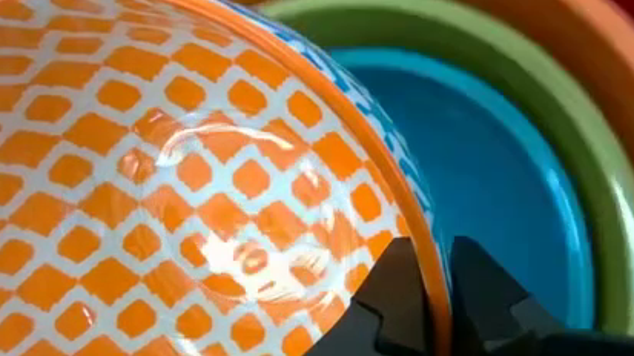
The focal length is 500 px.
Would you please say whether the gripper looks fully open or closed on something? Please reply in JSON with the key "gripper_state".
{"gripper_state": "closed on something"}
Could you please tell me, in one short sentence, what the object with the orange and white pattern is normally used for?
It is normally used for holding or serving food.
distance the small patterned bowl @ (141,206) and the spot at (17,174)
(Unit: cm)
~3.2 cm
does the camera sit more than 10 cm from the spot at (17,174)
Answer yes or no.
Yes
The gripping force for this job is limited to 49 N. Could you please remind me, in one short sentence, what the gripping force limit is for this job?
The gripping force limit is 49 N.
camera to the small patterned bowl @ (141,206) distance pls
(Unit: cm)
~14.8 cm
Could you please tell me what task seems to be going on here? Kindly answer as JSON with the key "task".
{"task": "handling a bowl by its rim with a gripper, near other colourful bowls or dishes"}
